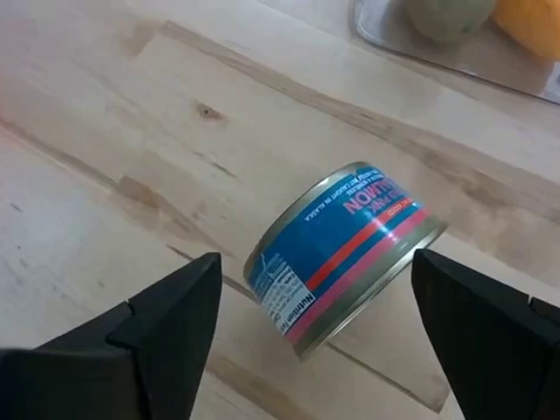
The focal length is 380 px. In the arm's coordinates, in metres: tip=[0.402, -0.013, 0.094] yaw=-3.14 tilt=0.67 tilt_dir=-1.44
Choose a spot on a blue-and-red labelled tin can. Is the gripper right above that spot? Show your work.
Blue-and-red labelled tin can: at (340, 244)
Spot straight below the gripper: (327, 279)
Gap right in the picture ≈ 0.005 m
Gap up in the picture ≈ 0.012 m
Picture right, in the arm's axes = (cos(yaw), sin(yaw)) = (cos(-3.14), sin(-3.14)) = (-1.000, -0.002)
Picture up, in the arm's axes = (-sin(yaw), cos(yaw)) = (0.002, -1.000)
Move = gap right × picture right + gap up × picture up = 0.005 × (-1.000, -0.002) + 0.012 × (0.002, -1.000) = (-0.005, -0.012) m
New position = tip + move = (0.402, -0.013) + (-0.005, -0.012) = (0.397, -0.025) m
Distance to move = √((-0.005)² + (-0.012)²) = 0.013 m
Lined up (within 0.02 m)? 0.013 < 0.02, so yes
